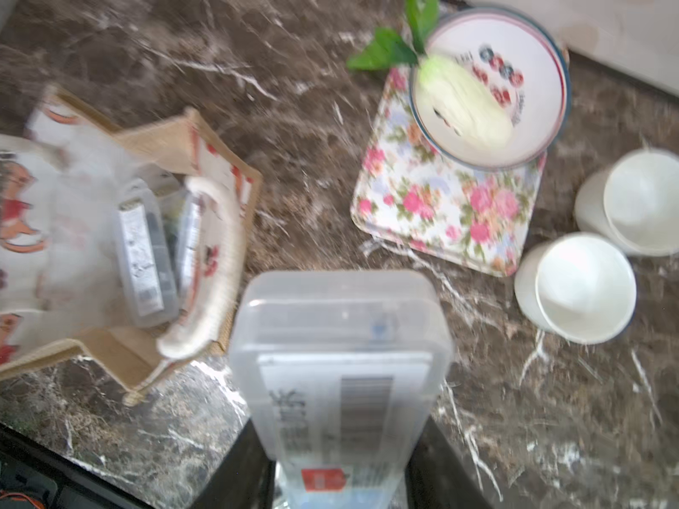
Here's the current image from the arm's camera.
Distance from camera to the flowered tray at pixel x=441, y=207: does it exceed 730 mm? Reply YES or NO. NO
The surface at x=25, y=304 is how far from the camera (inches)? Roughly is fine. 9 in, roughly.
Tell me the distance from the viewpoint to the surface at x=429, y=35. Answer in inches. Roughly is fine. Roughly 13 in.
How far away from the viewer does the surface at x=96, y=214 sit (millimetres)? Depth: 266 mm.
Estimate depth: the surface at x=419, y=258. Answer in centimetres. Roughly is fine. It's 36 cm away.
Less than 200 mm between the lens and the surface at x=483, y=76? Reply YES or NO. NO
